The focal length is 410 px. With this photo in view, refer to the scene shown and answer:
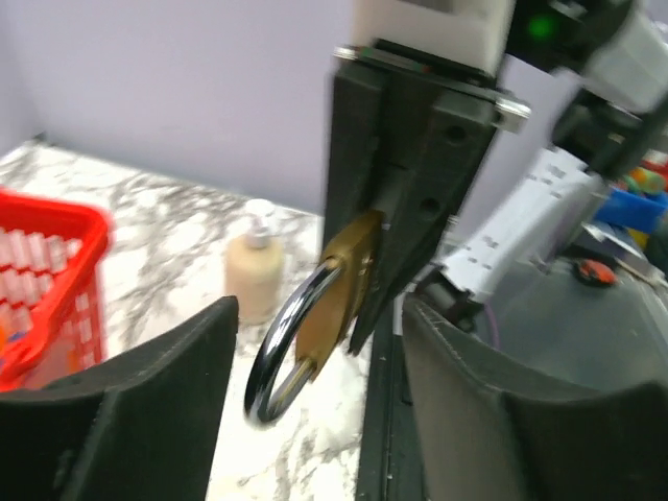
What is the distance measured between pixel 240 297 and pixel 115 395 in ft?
1.582

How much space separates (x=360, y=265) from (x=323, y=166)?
2.105 feet

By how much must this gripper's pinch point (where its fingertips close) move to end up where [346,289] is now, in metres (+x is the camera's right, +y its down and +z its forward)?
(0.010, -0.006, 0.006)

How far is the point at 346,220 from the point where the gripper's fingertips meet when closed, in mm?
52

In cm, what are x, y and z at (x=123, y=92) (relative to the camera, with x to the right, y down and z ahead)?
(-38.9, -29.7, 73.8)

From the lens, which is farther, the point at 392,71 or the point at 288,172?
the point at 288,172

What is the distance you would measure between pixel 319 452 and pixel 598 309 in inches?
23.95

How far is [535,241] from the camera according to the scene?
0.484 metres

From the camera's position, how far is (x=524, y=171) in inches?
28.96

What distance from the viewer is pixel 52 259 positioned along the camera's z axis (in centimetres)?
37.8

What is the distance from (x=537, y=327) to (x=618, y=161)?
0.363 meters

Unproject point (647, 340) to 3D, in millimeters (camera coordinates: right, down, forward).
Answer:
(563, 155, 732)

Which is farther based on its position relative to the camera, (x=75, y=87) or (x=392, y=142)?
(x=75, y=87)

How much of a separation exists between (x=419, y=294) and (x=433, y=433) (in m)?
0.431

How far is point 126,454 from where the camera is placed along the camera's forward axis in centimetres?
7.3

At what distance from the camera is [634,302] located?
809 millimetres

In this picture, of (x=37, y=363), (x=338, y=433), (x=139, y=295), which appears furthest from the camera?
(x=139, y=295)

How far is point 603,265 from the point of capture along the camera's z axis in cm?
82.7

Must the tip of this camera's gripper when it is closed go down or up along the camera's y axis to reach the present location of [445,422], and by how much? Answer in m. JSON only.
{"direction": "down", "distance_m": 0.019}

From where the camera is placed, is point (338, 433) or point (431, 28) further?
point (338, 433)

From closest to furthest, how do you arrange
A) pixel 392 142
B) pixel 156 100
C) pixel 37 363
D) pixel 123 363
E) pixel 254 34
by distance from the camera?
pixel 123 363 < pixel 392 142 < pixel 37 363 < pixel 254 34 < pixel 156 100

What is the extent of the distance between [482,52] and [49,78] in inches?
34.01

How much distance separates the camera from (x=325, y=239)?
0.192 m

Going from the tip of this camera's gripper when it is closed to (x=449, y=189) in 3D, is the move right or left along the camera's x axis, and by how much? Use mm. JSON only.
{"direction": "right", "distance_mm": 52}

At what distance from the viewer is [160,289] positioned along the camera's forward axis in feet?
1.952

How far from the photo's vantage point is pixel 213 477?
0.435 meters

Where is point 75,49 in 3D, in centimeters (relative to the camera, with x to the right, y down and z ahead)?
(-45.1, -35.6, 69.8)
